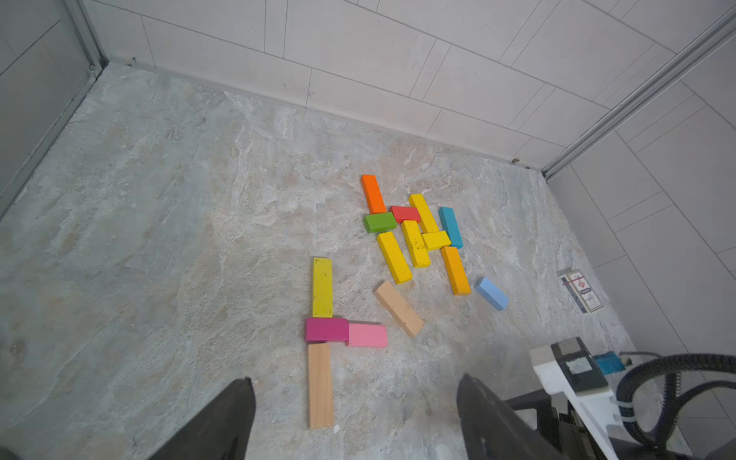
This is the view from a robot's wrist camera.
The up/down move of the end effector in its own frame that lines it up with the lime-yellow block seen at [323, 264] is 12 centimeters down.
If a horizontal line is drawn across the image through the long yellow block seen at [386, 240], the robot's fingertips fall below it.
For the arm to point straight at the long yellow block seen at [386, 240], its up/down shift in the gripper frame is 11 centimeters down.
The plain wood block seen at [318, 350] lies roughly 25 centimeters from the fingertips.
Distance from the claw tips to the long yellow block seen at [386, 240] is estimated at 36 centimeters.
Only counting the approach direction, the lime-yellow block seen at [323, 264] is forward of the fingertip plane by 27 centimeters.
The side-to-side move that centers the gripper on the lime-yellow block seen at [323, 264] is 5 centimeters to the left.
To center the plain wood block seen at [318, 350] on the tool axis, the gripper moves 5 centimeters to the left and 18 centimeters down.
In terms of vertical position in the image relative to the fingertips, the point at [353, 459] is further down.
